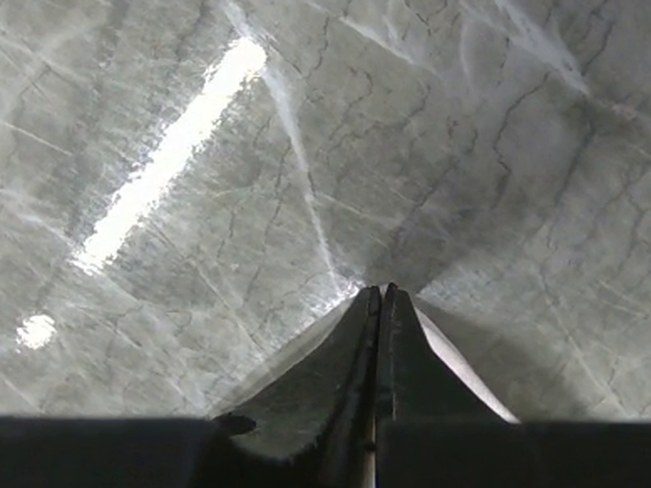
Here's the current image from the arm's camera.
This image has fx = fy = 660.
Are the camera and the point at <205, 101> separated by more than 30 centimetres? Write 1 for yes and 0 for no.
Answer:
0
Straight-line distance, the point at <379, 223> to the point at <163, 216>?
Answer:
4.9 centimetres
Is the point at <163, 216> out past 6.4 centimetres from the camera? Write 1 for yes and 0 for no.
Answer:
1
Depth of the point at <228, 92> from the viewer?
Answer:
13.6 centimetres
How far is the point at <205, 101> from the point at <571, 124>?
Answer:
7.5 centimetres
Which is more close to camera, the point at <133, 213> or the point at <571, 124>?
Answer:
the point at <571, 124>
